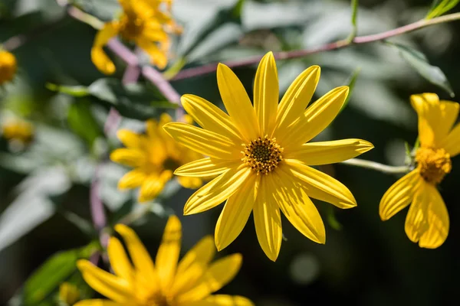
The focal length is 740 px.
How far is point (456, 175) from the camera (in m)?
0.43
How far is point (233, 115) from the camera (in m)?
0.27
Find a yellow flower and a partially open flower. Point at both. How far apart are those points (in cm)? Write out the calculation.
Yellow flower: pixel (265, 154), depth: about 27.8 cm
Partially open flower: pixel (153, 159), depth: about 33.1 cm
Difference across the image: about 4.8 cm
Depth difference = 33.1 - 27.8 = 5.3 cm
Straight-line distance = sqrt(difference across the image^2 + depth difference^2) = sqrt(4.8^2 + 5.3^2) = 7.2 cm
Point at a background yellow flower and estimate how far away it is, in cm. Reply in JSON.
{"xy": [427, 173], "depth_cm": 28.0}
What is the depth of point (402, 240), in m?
0.42
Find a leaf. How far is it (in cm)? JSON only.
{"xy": [129, 98], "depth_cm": 30.8}
